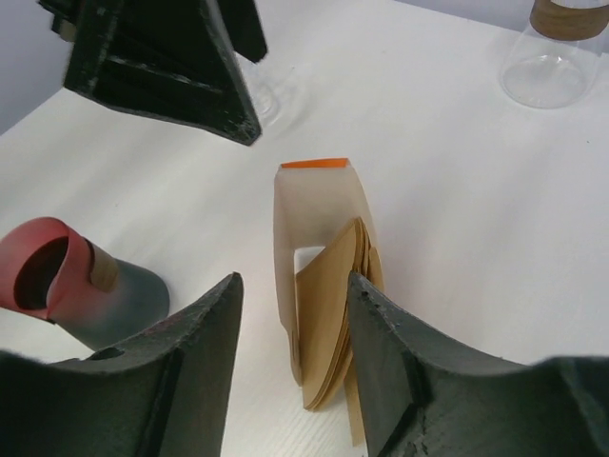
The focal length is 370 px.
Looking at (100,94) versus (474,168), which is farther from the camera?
(474,168)

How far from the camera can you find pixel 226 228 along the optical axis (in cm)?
40.8

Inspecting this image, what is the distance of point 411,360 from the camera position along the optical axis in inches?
2.78

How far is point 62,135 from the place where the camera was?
54.9cm

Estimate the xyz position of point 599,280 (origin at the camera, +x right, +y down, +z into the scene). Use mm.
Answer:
(247, 41, 308)

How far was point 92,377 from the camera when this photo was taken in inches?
1.63

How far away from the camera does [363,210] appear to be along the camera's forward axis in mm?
270

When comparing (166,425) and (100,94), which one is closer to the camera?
(166,425)

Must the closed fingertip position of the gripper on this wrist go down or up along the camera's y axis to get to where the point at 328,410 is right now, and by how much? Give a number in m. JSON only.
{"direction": "down", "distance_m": 0.125}

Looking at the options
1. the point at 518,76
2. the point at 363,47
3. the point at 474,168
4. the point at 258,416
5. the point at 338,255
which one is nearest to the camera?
the point at 338,255

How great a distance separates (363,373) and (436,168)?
325 mm

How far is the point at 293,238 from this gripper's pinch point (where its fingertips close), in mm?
190

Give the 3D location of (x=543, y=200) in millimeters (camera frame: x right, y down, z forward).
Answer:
(229, -30, 353)

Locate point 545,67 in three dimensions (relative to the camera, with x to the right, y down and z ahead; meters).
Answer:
(0.283, -0.193, 0.432)

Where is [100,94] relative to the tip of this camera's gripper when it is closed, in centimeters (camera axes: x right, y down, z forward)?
(-8.1, -7.7, 0.4)

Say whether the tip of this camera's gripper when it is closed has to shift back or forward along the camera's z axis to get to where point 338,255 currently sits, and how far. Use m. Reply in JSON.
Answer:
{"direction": "forward", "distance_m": 0.135}

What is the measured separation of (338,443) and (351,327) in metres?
0.197

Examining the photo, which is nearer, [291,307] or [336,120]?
[291,307]

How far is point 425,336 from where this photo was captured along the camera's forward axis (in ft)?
0.284

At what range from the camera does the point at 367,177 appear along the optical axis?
40.5 centimetres

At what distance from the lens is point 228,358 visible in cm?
11.8

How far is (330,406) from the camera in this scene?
302 millimetres

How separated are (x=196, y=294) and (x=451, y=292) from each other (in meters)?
0.243

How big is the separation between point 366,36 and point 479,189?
0.955 feet

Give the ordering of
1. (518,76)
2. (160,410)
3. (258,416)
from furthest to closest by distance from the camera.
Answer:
(518,76)
(258,416)
(160,410)

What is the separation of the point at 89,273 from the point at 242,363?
5.78 inches

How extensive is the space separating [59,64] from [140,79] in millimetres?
658
